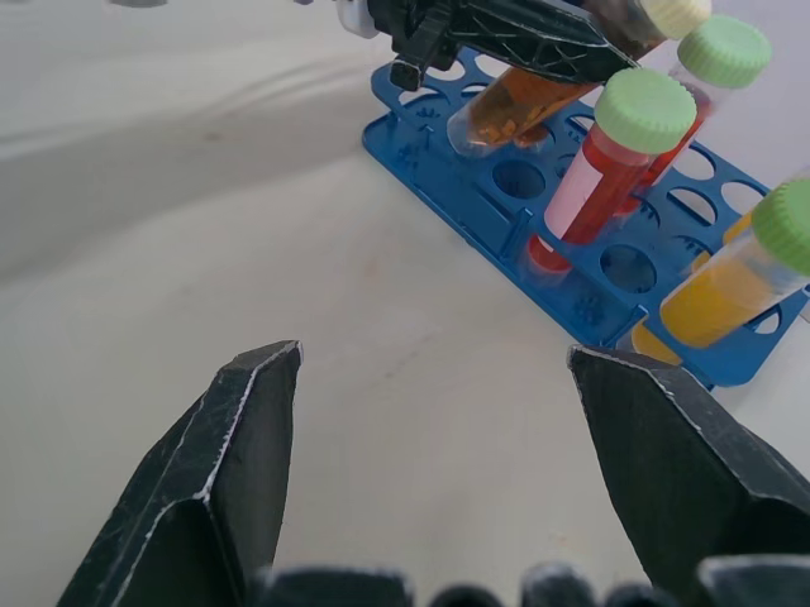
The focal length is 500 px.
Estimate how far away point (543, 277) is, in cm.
26.2
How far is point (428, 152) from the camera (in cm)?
27.2
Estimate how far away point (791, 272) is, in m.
0.17
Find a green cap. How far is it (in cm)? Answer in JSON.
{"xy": [646, 110], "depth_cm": 17.5}
